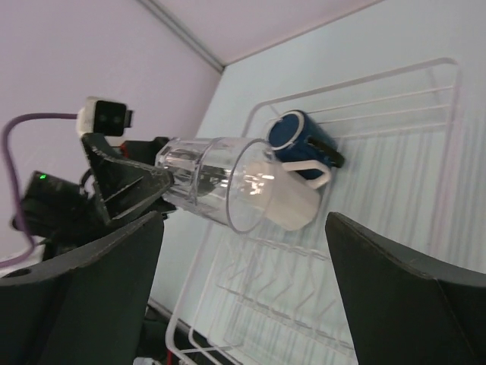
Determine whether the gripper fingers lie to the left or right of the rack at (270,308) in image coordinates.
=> left
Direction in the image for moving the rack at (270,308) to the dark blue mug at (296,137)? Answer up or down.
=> up
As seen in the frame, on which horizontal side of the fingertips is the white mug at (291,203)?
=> right
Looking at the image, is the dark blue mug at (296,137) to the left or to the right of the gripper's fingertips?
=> right
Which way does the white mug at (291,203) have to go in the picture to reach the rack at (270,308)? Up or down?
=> down
